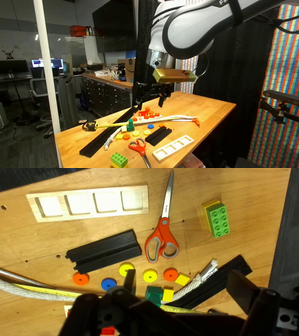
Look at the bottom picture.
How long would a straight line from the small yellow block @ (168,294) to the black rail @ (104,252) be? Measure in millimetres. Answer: 204 mm
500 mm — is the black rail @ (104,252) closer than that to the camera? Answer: yes
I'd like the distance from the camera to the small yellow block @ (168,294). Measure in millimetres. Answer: 461 mm
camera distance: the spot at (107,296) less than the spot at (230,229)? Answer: yes
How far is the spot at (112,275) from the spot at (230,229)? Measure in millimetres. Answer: 307 mm
